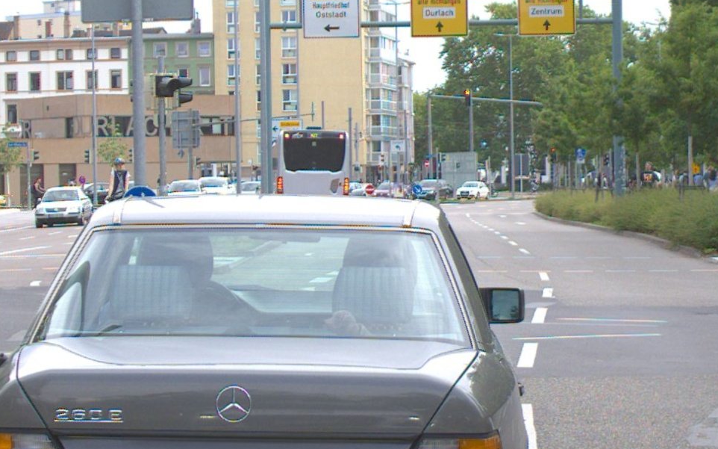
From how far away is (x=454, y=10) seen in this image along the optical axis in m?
77.5

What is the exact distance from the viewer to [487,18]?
77.5 meters

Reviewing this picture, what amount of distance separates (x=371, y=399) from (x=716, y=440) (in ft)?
27.2

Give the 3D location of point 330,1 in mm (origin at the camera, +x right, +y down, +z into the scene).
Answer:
(-872, -6685, 77334)

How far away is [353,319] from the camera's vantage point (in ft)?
25.4

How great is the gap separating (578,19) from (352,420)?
234 ft

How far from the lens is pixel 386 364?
7516mm

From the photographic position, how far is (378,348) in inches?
300

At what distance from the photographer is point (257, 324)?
29.4 ft

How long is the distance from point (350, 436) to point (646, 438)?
8190 millimetres

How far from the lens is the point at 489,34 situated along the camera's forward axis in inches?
3045

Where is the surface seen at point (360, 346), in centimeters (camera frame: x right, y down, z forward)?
(1, 34, 730)

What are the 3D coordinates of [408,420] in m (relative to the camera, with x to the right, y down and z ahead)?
(0.13, 0.52, 6.78)

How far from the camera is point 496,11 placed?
77358 millimetres

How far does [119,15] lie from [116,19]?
85 millimetres

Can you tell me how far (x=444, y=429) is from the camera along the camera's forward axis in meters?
6.79
